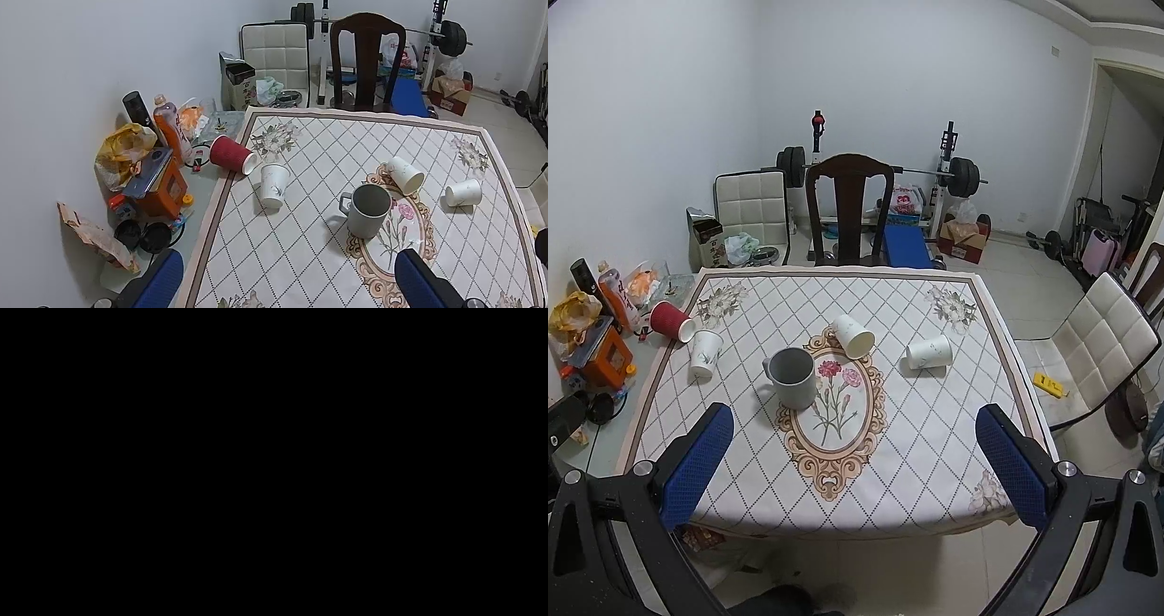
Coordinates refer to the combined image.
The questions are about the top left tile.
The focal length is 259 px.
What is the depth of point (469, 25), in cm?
179.5
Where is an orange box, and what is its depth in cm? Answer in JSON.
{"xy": [160, 190], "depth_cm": 54.3}
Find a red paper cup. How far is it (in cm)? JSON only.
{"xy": [231, 154], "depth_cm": 66.3}
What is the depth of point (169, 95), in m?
0.82
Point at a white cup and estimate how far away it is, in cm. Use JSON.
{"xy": [273, 184], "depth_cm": 59.9}
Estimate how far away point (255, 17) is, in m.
1.63
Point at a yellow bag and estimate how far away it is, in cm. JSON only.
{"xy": [125, 149], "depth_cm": 56.1}
